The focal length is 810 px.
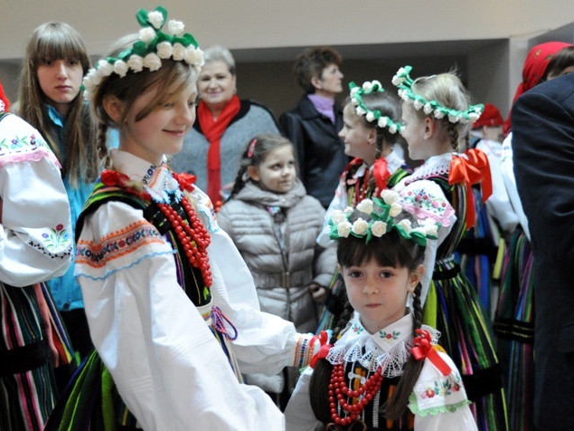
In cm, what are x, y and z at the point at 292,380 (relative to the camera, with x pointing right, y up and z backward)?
(2, -72, -353)

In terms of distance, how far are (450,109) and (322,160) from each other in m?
1.42

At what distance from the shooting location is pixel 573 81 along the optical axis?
6.32ft

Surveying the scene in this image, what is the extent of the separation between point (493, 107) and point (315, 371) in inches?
110

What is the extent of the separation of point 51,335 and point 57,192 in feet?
1.47

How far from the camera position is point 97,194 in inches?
69.4

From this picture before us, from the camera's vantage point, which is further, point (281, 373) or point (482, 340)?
point (281, 373)

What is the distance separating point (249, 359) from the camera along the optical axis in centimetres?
199

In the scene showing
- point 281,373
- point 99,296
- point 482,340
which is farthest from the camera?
point 281,373

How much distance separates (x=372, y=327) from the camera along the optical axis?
2.02m

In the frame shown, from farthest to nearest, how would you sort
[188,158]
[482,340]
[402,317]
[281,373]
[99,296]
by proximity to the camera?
[188,158], [281,373], [482,340], [402,317], [99,296]

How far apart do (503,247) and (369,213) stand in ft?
6.04

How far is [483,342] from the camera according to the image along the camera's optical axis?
272cm

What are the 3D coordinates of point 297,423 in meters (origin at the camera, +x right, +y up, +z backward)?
(0.03, -0.53, -2.06)

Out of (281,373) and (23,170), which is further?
(281,373)

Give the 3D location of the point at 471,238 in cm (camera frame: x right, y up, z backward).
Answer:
(83, -10, -365)

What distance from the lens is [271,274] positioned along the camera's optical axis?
3.47 m

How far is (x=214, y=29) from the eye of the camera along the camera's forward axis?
15.5 feet

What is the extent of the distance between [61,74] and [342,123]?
1982 millimetres

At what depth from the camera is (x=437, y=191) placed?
2724 millimetres

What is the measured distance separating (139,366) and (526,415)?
6.52 ft

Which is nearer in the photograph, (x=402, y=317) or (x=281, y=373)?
(x=402, y=317)

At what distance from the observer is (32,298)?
229 cm
